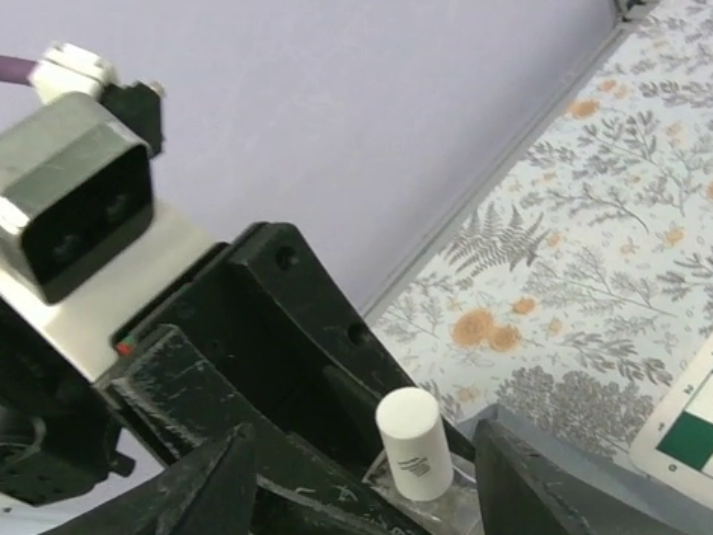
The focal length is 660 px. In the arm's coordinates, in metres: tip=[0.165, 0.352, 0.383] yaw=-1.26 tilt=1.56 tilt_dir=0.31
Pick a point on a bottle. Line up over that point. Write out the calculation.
Bottle: pixel (420, 478)
Spot straight below the gripper: (411, 476)
Offset right in the picture ≈ -0.001 m
Offset up in the picture ≈ 0.003 m
Picture right, in the arm's axes = (cos(yaw), sin(yaw)) = (cos(-1.26), sin(-1.26)) = (0.306, -0.952)
Picture up, in the arm's axes = (-sin(yaw), cos(yaw)) = (0.952, 0.306)
Move = offset right × picture right + offset up × picture up = -0.001 × (0.306, -0.952) + 0.003 × (0.952, 0.306) = (0.003, 0.002) m
New position = tip + move = (0.165, 0.352) + (0.003, 0.002) = (0.168, 0.354) m
Distance to move = √(0.003² + 0.002²) = 0.004 m
Lined up before the move (within 0.02 m)? 0.004 < 0.02, so yes
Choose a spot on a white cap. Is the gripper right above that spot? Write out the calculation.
White cap: pixel (407, 414)
Spot straight below the gripper: (411, 476)
Offset right in the picture ≈ 0.006 m
Offset up in the picture ≈ 0.010 m
Picture right, in the arm's axes = (cos(yaw), sin(yaw)) = (cos(-1.26), sin(-1.26)) = (0.306, -0.952)
Picture up, in the arm's axes = (-sin(yaw), cos(yaw)) = (0.952, 0.306)
Move = offset right × picture right + offset up × picture up = 0.006 × (0.306, -0.952) + 0.010 × (0.952, 0.306) = (0.011, -0.003) m
New position = tip + move = (0.165, 0.352) + (0.011, -0.003) = (0.176, 0.349) m
Distance to move = √(0.011² + (-0.003)²) = 0.011 m
Lined up (within 0.02 m)? 0.011 < 0.02, so yes
